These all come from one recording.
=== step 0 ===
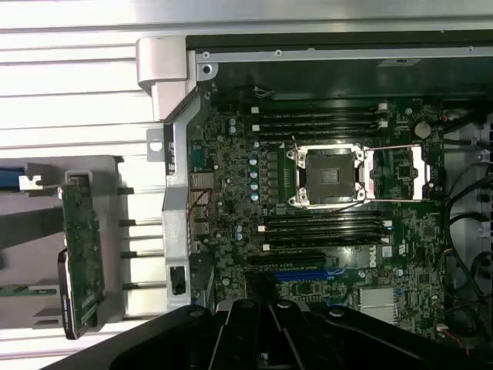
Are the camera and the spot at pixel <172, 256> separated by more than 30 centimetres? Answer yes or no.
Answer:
no
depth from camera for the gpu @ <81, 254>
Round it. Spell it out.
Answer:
thirty-one centimetres
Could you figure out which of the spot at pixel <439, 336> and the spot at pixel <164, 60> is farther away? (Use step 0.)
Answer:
the spot at pixel <439, 336>
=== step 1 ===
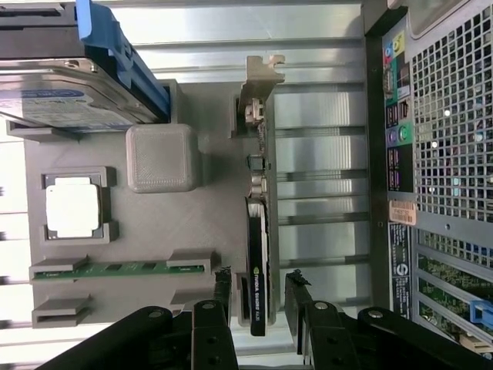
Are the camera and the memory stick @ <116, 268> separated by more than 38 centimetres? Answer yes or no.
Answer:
no
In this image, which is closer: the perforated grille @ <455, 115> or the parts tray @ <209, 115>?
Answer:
the perforated grille
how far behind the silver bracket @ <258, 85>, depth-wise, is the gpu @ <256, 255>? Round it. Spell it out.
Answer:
four centimetres
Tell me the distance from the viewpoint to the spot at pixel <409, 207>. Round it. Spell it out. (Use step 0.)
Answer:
thirty-six centimetres
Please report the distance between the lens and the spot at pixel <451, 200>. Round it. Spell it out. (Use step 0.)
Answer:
thirty-five centimetres
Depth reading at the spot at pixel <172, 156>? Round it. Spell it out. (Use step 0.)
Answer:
twenty-two centimetres
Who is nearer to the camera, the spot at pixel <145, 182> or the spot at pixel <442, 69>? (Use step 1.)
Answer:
the spot at pixel <145, 182>
